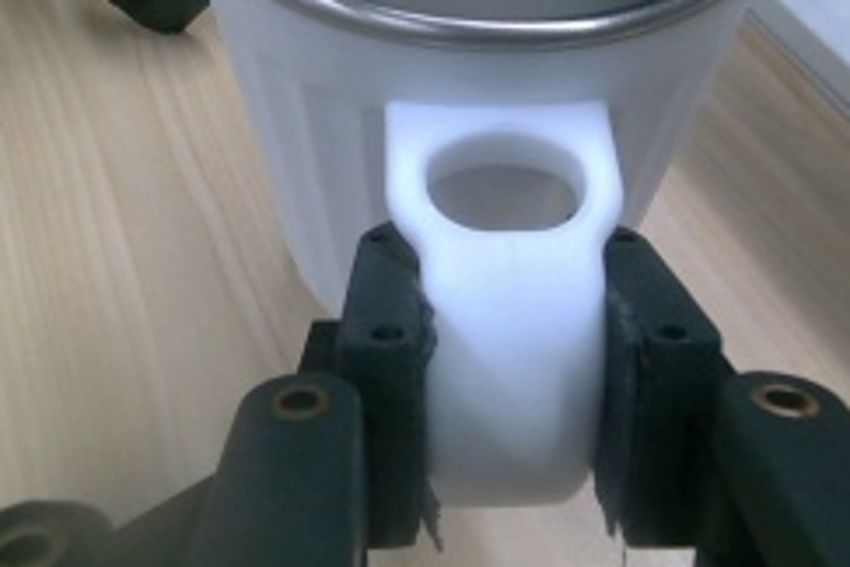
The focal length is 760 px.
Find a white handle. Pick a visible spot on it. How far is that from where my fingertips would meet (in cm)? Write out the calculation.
Where the fingertips would meet: at (489, 278), depth ~ 11.2 cm
White handle: at (512, 323), depth ~ 7.5 cm
Ahead = object depth - fingertip depth = 7.5 - 11.2 = -3.7 cm
Right of the fingertips ~ -0.1 cm
Down from the fingertips ~ 0.2 cm
Distance = sqrt(ahead**2 + right**2 + down**2) = sqrt((-3.7)**2 + (-0.1)**2 + 0.2**2) = 3.7 cm
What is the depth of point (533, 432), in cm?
7.7
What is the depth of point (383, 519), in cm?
7.8
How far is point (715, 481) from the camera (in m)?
0.073
